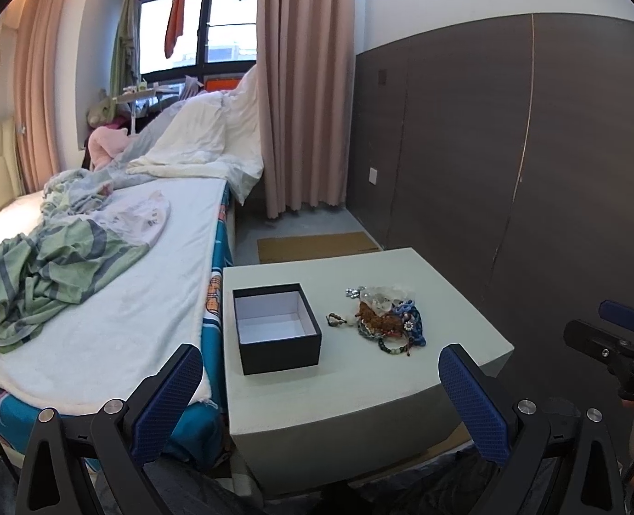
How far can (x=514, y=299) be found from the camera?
71.4 centimetres

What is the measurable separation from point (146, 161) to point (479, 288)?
169.4 centimetres

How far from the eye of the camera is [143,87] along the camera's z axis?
4.970ft

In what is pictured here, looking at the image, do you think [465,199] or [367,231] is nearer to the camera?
[465,199]

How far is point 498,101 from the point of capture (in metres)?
0.664

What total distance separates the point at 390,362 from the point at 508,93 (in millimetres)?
852

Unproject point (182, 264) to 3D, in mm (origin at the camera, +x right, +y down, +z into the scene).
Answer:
(-290, 15, 560)

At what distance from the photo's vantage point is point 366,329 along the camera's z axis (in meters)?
0.422

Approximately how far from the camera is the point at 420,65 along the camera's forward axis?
1.011 metres

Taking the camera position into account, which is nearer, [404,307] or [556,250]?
[404,307]

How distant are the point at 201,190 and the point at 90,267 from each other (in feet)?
2.120

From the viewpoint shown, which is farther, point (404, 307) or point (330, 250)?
point (330, 250)

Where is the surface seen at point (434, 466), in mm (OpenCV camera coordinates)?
(312, 551, 548)

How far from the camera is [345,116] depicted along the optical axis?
1770 mm

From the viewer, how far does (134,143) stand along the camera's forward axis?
1.457 meters

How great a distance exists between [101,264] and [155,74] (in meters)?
2.640

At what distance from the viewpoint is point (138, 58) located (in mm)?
1601
